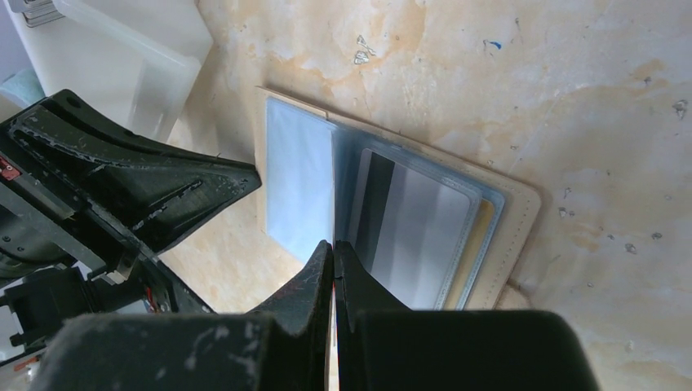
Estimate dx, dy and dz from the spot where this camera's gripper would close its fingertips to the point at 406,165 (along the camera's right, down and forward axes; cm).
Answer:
(3.0, -3.4, 0.4)

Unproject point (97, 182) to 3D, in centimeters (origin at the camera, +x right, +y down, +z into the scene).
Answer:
(-14.0, -0.9, 19.6)

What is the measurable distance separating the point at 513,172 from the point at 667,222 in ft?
0.146

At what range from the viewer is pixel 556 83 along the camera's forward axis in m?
0.109

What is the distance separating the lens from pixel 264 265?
10.70 inches

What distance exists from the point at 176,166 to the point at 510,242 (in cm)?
18.1

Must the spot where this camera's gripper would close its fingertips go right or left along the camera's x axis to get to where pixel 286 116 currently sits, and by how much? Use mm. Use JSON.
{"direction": "left", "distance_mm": 30}

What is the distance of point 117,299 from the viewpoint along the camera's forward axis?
1.535ft

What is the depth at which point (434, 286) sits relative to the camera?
0.524 ft

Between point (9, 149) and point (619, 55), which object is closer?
point (619, 55)

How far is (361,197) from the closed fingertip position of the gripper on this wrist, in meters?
0.036

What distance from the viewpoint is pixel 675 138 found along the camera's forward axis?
9.4 cm

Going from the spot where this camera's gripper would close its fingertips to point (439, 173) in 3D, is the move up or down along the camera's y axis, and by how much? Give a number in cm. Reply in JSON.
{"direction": "up", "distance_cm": 3.1}

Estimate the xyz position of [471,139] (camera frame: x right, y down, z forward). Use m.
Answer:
(0.047, -0.022, 0.133)

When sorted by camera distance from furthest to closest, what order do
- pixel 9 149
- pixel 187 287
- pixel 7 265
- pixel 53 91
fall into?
pixel 187 287 → pixel 53 91 → pixel 7 265 → pixel 9 149

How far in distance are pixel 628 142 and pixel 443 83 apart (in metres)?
0.062

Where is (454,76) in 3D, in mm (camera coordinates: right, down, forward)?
(40, -45, 130)

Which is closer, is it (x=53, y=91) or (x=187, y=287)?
(x=53, y=91)

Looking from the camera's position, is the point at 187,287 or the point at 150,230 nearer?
the point at 150,230

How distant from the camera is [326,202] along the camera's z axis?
19.4 cm

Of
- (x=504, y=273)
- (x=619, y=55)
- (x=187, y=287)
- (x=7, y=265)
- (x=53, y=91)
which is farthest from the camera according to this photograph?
(x=187, y=287)

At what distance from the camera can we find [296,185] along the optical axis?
0.683 feet

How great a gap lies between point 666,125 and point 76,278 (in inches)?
22.09

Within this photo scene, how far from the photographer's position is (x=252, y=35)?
0.662ft

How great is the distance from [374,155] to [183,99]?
14.3 cm

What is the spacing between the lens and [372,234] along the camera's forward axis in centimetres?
17.8

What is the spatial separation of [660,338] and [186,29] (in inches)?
10.44
